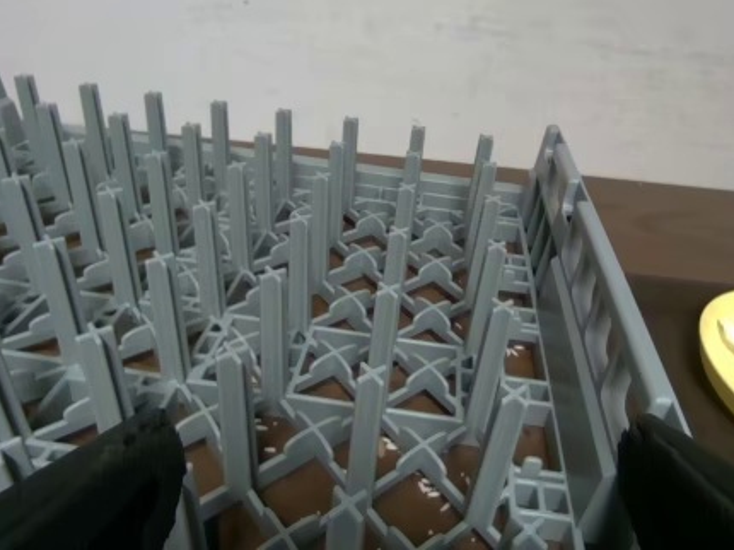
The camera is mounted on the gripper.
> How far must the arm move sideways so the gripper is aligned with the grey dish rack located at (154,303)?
About 0.12 meters left, I think.
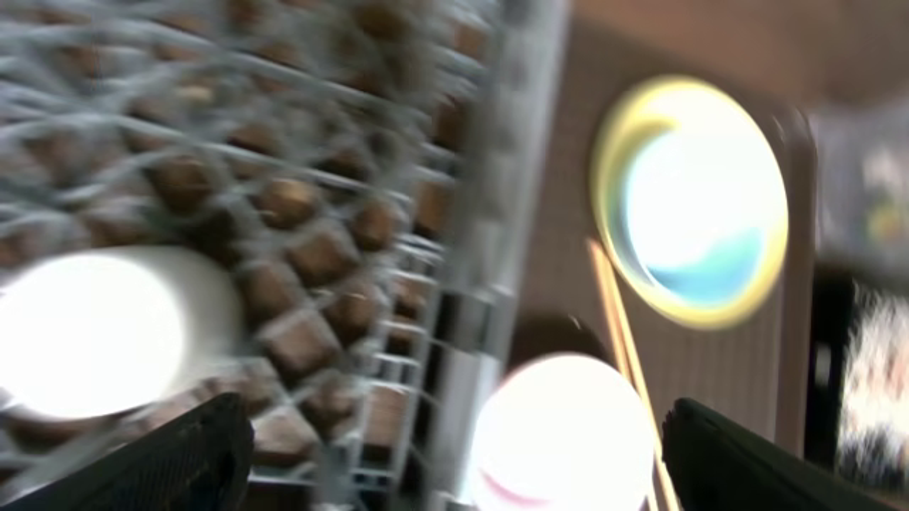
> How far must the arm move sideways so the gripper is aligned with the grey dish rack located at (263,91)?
About 0.11 meters left, I think.
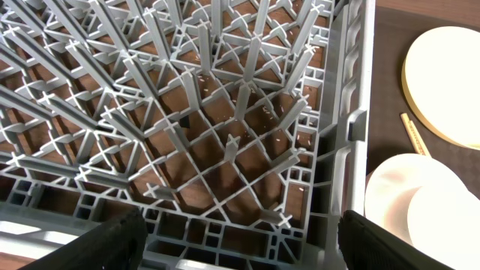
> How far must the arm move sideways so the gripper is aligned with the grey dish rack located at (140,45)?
About 0.13 meters left, I think.
